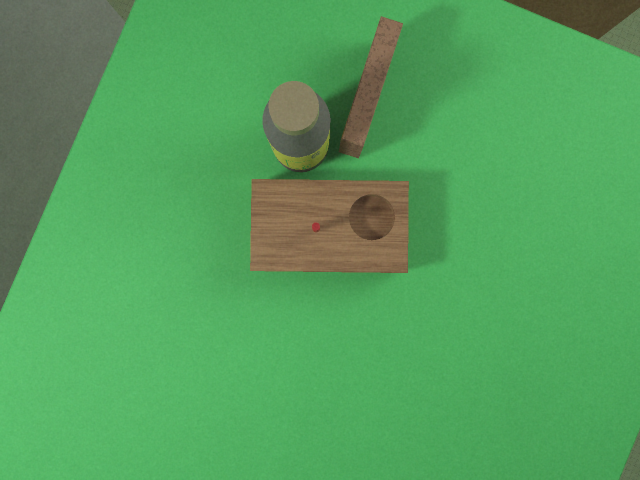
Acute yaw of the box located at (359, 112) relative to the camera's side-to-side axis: 72°
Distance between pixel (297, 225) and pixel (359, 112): 9.4 centimetres
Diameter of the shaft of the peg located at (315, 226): 0.6 centimetres
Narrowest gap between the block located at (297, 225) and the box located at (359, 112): 2.2 centimetres
